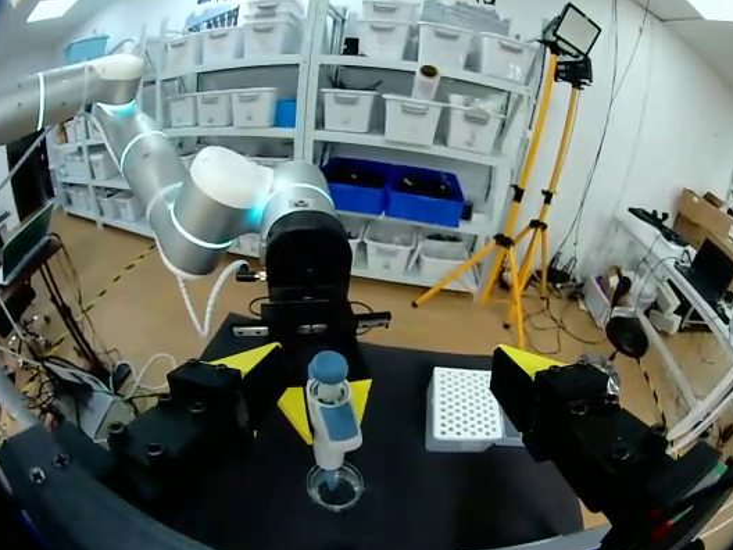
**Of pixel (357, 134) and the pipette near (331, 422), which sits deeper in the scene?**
It would be pixel (357, 134).

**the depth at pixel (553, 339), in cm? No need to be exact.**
About 161 cm from the camera.

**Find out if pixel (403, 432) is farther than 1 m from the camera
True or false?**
False

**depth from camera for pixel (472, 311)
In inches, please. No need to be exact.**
71 in, roughly.

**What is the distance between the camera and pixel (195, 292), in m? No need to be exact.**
It's about 1.71 m away.

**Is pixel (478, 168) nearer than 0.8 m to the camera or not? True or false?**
False

